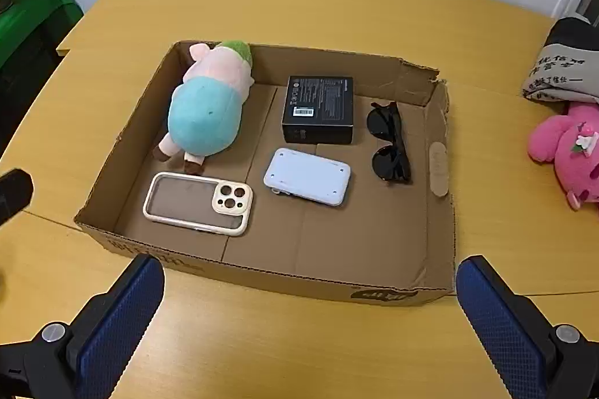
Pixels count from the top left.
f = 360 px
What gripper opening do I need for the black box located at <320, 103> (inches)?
4.0

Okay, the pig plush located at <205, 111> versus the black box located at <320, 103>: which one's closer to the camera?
pig plush

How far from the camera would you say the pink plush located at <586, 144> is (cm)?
42.6

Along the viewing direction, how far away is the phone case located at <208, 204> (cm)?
47.1

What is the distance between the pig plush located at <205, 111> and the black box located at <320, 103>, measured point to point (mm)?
170

